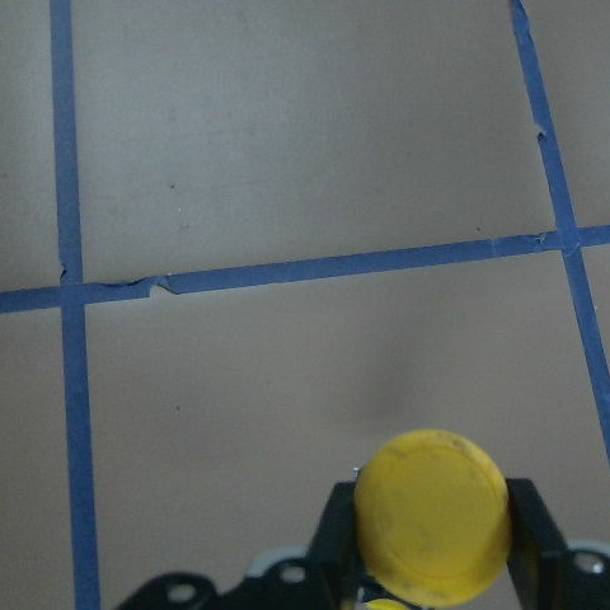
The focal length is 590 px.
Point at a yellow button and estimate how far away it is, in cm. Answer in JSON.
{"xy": [432, 520], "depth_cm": 13.6}
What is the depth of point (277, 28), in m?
0.313
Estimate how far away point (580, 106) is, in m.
0.317
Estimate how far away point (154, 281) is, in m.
0.279
